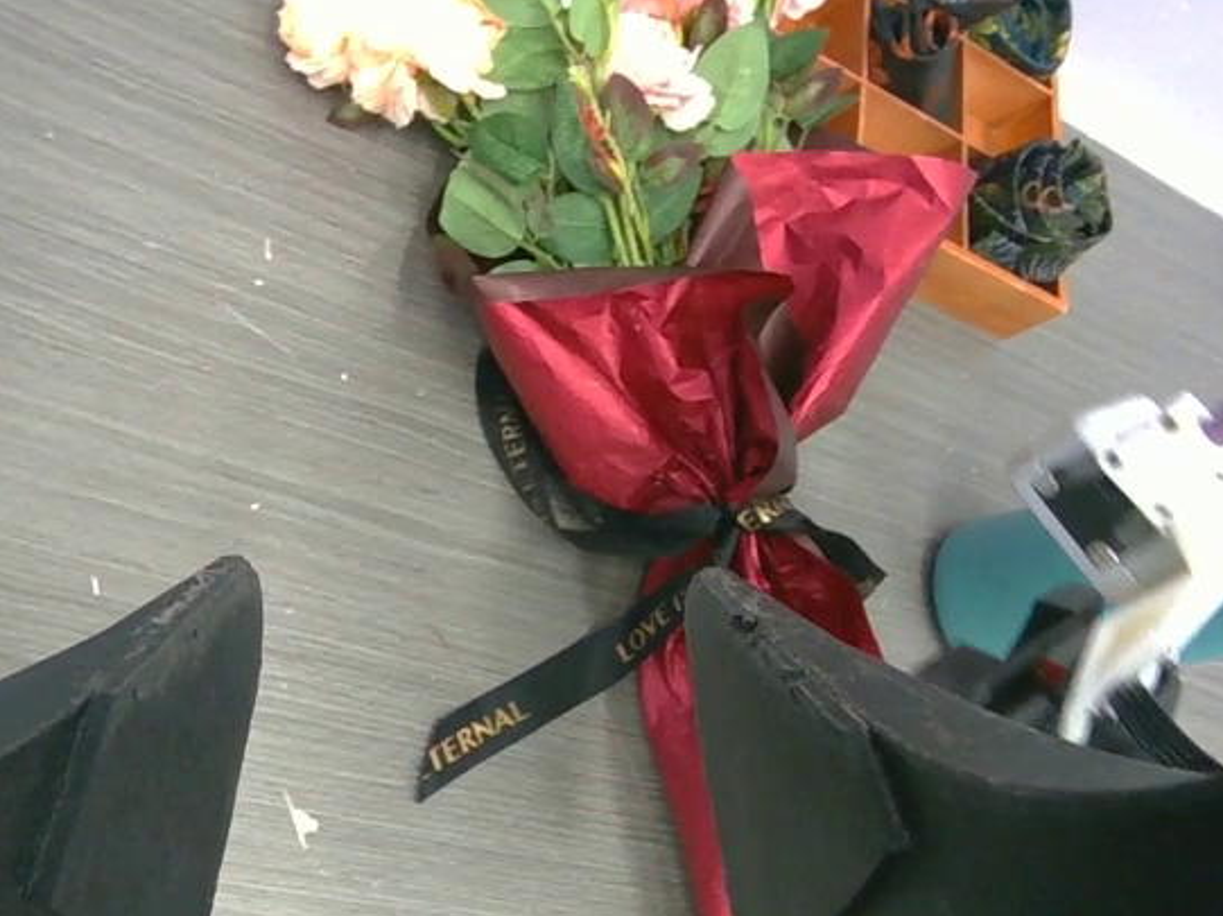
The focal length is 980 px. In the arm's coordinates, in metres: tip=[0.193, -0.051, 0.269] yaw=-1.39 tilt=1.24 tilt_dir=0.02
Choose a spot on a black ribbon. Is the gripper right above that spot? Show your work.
Black ribbon: at (489, 724)
Going straight down, the gripper lands at: (184, 719)
Offset right in the image ≈ 0.127 m
Offset up in the image ≈ 0.002 m
Image right, in the arm's axes = (cos(yaw), sin(yaw)) = (cos(-1.39), sin(-1.39)) = (0.180, -0.984)
Image up, in the arm's axes = (-sin(yaw), cos(yaw)) = (0.984, 0.180)
Move = offset right · image right + offset up · image up = 0.127 · (0.180, -0.984) + 0.002 · (0.984, 0.180) = (0.025, -0.125) m
Target = tip + move = (0.193, -0.051) + (0.025, -0.125) = (0.218, -0.176) m
Length of the move = √(0.025² + (-0.125)²) = 0.127 m
Lined up (within 0.02 m)? 0.127 ≥ 0.02, so no
